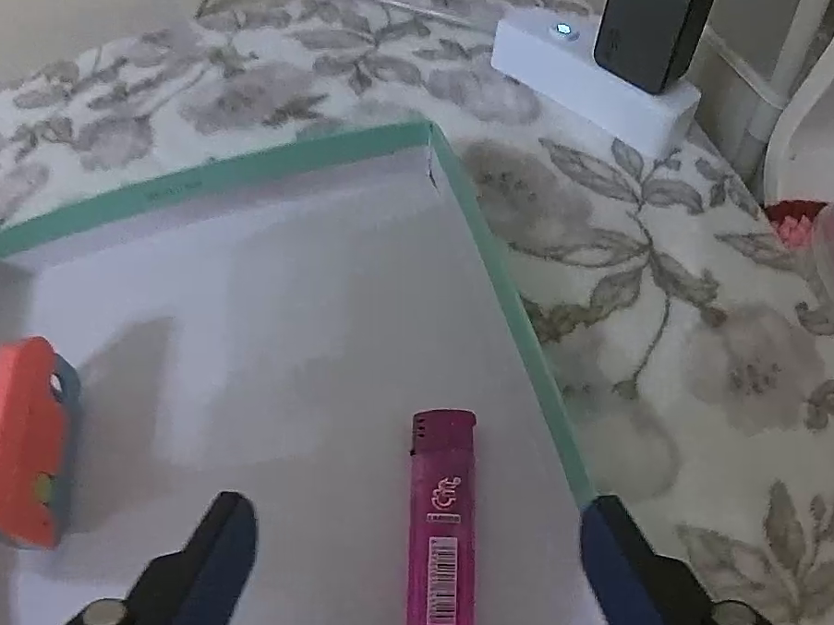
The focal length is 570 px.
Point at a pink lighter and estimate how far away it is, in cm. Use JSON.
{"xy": [441, 505], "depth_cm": 16.4}
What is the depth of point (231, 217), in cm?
23.6
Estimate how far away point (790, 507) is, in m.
0.172
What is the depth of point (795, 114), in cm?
22.6
